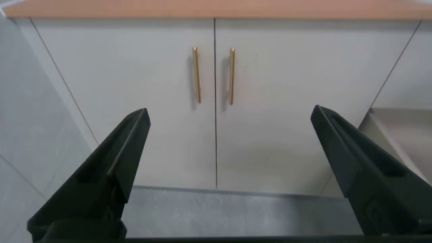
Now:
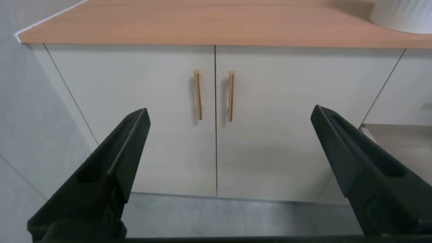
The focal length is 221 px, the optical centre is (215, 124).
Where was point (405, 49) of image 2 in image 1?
[420, 21]
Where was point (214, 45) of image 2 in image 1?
[214, 18]
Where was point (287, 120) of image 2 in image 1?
[292, 104]
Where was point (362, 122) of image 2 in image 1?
[370, 107]
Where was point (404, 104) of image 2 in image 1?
[417, 85]
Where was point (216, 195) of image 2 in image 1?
[216, 188]
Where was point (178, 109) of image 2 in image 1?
[176, 92]
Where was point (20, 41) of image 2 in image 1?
[5, 15]
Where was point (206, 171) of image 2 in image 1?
[206, 162]
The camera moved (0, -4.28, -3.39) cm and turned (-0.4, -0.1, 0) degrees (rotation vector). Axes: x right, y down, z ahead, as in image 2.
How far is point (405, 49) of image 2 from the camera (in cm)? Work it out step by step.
In image 1: (420, 21)
Lens distortion: too large to triangulate
Depth ≈ 42.5 cm
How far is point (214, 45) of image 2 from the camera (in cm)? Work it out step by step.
In image 1: (214, 18)
Lens distortion: small
With the camera's turn undone = (214, 18) rotated by (0.4, 0.1, 0) degrees = (214, 16)
Parallax in y = 16 − 45 = -29 px
Pixels from centre = 16 − 124 = -108 px
Depth = (focal length × move down − pixels from centre × move ahead) ÷ parallax = (221 × (-4.28) − (-108) × (-3.39)) ÷ (-29) = (-945.88 − 366.12) ÷ (-29) = -1312 ÷ (-29) = 45.2 cm
